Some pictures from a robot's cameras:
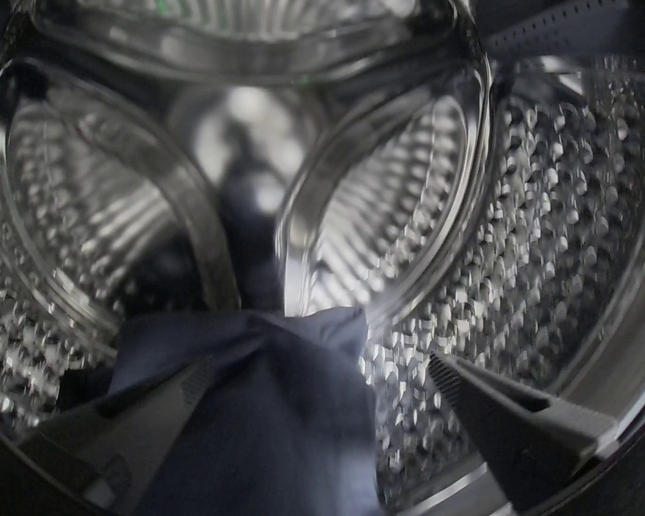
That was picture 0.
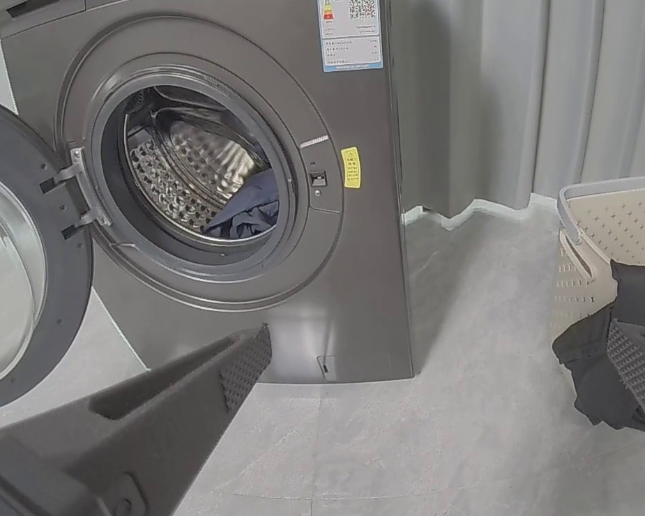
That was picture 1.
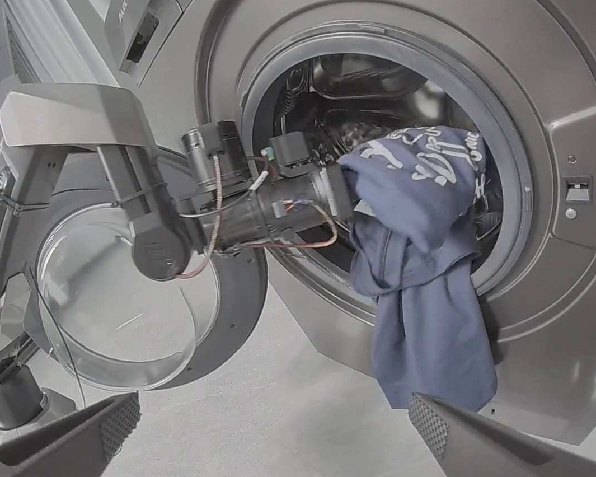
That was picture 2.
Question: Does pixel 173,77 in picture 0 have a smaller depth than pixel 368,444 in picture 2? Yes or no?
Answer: Yes

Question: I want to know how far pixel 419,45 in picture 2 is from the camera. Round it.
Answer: About 7 in

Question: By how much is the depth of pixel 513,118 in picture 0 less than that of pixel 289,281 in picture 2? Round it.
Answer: 14 in

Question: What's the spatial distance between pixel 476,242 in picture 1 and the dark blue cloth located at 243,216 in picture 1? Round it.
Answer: About 27 in

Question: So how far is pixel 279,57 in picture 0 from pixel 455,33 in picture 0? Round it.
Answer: About 7 in

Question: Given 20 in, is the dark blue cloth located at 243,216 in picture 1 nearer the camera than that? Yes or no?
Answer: No

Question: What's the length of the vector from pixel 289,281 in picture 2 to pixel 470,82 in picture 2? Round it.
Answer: About 17 in

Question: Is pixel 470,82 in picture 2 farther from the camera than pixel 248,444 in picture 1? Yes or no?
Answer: No

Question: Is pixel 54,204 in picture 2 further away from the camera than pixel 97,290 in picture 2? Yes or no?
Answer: No

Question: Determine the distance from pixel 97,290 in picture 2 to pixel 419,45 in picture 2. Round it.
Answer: About 20 in

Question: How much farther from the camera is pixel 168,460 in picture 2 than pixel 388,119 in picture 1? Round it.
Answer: 9 in

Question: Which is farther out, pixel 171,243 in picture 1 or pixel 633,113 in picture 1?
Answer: Pixel 633,113 in picture 1

